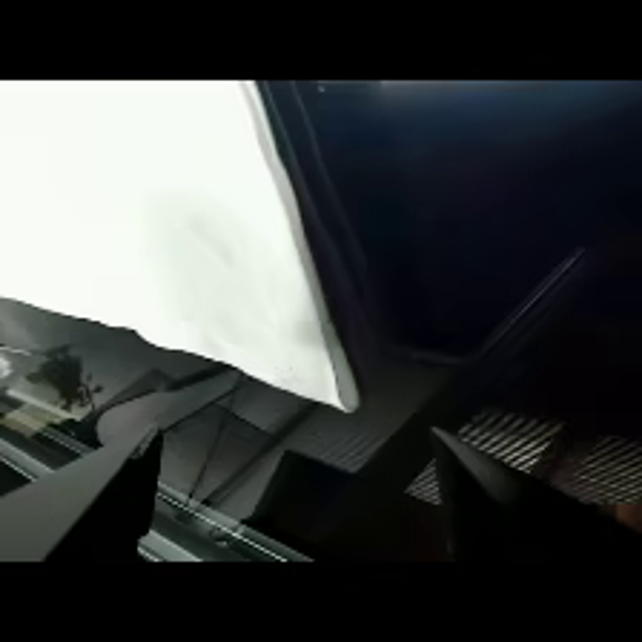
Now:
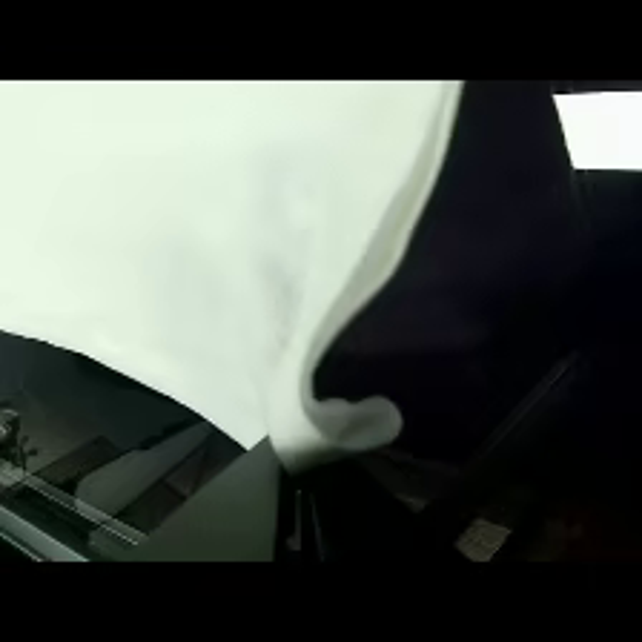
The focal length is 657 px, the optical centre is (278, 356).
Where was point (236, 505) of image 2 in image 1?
on the gripper
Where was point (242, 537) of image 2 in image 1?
on the gripper
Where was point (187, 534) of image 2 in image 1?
on the gripper
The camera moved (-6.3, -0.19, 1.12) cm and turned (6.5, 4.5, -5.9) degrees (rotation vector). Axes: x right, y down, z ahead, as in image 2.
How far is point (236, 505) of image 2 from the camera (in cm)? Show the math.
In image 1: it moves with the camera, so can't triangulate
Estimated depth ≈ 11.7 cm
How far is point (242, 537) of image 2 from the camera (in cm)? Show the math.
In image 1: it moves with the camera, so can't triangulate
Estimated depth ≈ 10.6 cm
